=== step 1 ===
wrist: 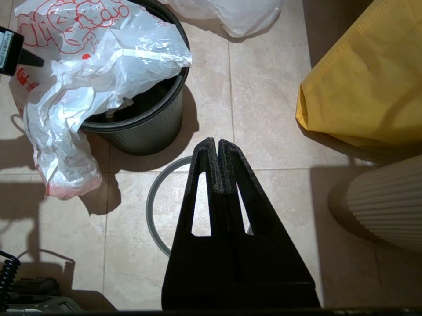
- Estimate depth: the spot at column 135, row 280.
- 614 mm
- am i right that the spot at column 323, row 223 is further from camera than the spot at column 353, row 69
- yes
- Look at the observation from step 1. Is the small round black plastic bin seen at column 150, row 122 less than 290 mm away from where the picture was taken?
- no
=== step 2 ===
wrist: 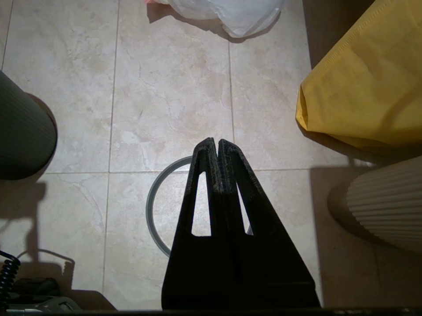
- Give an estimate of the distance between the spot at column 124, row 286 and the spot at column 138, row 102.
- 438 mm
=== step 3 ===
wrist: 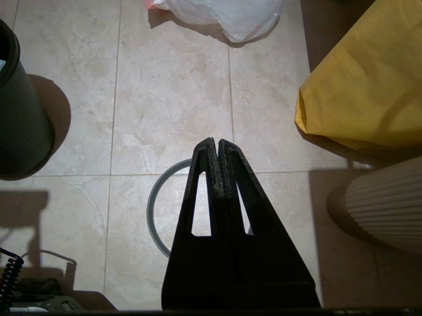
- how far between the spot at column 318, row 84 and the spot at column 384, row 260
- 427 mm
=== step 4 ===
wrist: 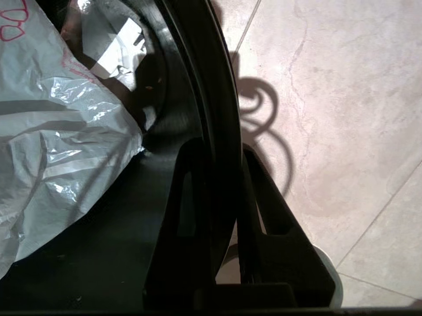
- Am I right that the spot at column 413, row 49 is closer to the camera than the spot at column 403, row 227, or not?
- yes
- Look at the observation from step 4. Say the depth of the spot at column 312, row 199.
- 418 mm
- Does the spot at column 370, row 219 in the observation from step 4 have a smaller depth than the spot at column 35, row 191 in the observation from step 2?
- yes
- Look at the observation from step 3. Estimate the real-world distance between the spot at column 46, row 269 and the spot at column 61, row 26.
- 643 mm
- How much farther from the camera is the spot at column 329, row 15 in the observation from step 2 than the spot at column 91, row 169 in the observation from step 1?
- 376 mm
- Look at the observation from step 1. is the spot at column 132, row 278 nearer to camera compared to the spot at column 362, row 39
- no
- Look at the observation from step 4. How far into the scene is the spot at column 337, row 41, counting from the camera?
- 328 mm
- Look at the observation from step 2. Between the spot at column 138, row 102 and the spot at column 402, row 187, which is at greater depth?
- the spot at column 138, row 102
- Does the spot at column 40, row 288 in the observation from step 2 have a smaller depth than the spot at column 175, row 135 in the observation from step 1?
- yes
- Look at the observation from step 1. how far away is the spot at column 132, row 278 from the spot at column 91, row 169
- 323 mm
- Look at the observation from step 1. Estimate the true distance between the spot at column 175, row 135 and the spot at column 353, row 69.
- 391 mm
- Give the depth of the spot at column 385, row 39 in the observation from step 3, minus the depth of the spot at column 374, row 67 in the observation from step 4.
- 111 mm
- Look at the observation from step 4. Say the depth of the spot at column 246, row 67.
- 333 mm
